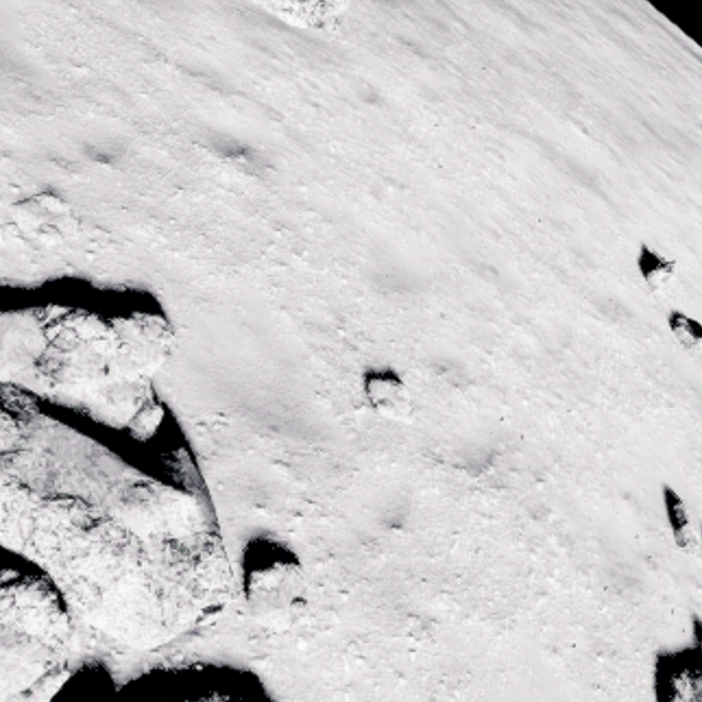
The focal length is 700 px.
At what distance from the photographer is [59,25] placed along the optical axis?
7489mm

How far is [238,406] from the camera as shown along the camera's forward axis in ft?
19.2

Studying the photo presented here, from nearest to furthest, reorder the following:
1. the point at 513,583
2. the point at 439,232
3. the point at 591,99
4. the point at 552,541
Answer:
the point at 513,583 < the point at 552,541 < the point at 439,232 < the point at 591,99

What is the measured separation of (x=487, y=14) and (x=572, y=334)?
23.8ft

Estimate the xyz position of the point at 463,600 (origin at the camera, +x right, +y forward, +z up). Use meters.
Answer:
(1.01, 5.93, -2.25)

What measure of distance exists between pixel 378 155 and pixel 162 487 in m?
5.97

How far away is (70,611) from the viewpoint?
424 centimetres

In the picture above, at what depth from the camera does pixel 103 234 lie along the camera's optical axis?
6.18m

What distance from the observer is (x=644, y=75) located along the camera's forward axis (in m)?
16.9

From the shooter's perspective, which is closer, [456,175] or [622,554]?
[622,554]

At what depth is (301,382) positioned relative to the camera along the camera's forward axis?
21.0 feet

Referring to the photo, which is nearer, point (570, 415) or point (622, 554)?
point (622, 554)

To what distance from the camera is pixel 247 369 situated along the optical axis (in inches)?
242

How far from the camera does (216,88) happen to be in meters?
8.29

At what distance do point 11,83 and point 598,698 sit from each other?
25.1 ft

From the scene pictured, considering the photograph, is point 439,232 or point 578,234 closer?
point 439,232

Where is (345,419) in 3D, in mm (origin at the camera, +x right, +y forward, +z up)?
(-36, 6425, -669)

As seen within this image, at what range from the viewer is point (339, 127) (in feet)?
30.1

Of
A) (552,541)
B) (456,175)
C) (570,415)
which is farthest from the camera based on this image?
(456,175)

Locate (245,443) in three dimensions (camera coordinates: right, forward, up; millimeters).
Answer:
(-848, 5680, -786)

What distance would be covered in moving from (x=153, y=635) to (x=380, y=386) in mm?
3263

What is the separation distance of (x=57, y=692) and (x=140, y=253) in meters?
3.64

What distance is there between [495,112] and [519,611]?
8355 millimetres
